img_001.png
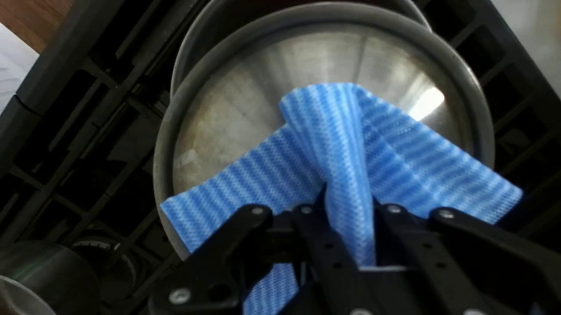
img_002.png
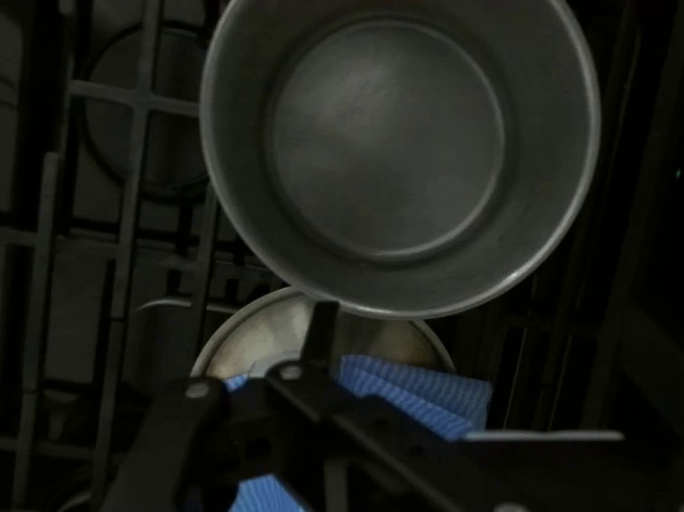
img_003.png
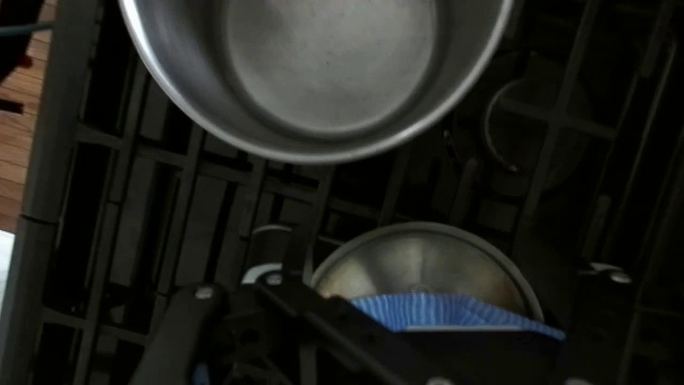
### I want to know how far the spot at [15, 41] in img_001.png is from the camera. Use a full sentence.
The depth of the spot at [15, 41] in img_001.png is 112.0 cm.

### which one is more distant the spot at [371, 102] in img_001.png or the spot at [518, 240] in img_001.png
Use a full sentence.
As for the spot at [371, 102] in img_001.png and the spot at [518, 240] in img_001.png, the farther away is the spot at [371, 102] in img_001.png.

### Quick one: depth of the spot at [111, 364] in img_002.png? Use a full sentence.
The z-distance from the camera to the spot at [111, 364] in img_002.png is 36.3 cm.

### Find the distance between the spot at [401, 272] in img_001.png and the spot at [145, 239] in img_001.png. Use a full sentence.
The estimated distance from the spot at [145, 239] in img_001.png to the spot at [401, 272] in img_001.png is 35.9 cm.

